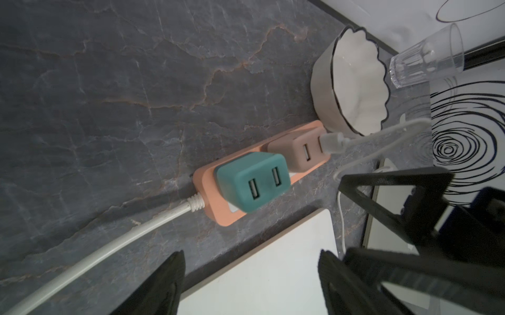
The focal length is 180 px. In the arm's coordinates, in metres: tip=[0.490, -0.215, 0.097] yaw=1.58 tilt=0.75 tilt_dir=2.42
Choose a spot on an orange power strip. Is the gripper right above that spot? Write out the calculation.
Orange power strip: at (216, 215)
Where the gripper would land: (203, 221)
Gap right in the picture: about 0.001 m
Gap up in the picture: about 0.010 m
Picture right, in the arm's axes = (cos(yaw), sin(yaw)) = (cos(1.58), sin(1.58)) = (-0.009, 1.000)
Picture up, in the arm's axes = (-sin(yaw), cos(yaw)) = (-1.000, -0.009)
Move = gap right * picture right + gap up * picture up = 0.001 * (-0.009, 1.000) + 0.010 * (-1.000, -0.009) = (-0.010, 0.001) m
Goal = tip + move = (0.490, -0.215) + (-0.010, 0.001) = (0.480, -0.214) m
Length of the move = sqrt((-0.010)^2 + 0.001^2) = 0.010 m
Lined up (within 0.02 m)? 0.010 < 0.02, so yes
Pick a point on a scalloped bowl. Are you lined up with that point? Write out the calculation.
Scalloped bowl: at (353, 82)
Where the gripper would land: (203, 221)
Gap right in the picture: about 0.238 m
Gap up in the picture: about 0.179 m
Picture right, in the arm's axes = (cos(yaw), sin(yaw)) = (cos(1.58), sin(1.58)) = (-0.009, 1.000)
Picture up, in the arm's axes = (-sin(yaw), cos(yaw)) = (-1.000, -0.009)
Move = gap right * picture right + gap up * picture up = 0.238 * (-0.009, 1.000) + 0.179 * (-1.000, -0.009) = (-0.181, 0.236) m
Goal = tip + move = (0.490, -0.215) + (-0.181, 0.236) = (0.309, 0.021) m
Length of the move = sqrt((-0.181)^2 + 0.236^2) = 0.297 m
Lined up (within 0.02 m)? 0.297 >= 0.02, so no
